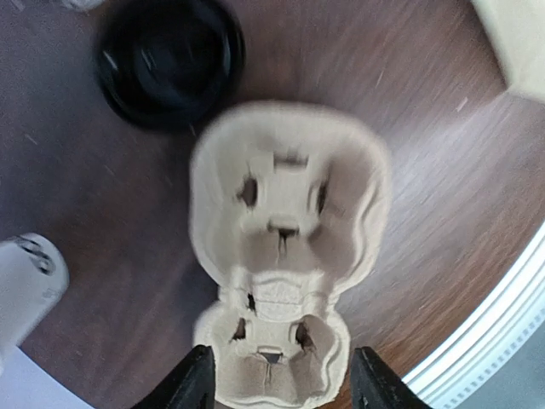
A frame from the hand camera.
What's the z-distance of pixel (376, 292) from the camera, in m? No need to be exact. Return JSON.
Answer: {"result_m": 0.21}
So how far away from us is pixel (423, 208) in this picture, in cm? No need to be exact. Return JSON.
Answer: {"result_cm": 20}
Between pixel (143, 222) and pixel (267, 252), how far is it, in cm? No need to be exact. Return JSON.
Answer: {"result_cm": 10}
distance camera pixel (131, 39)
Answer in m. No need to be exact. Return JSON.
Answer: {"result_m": 0.14}
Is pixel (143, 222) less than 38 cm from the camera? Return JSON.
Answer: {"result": true}
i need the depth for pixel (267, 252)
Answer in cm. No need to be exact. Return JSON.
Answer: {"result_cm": 18}
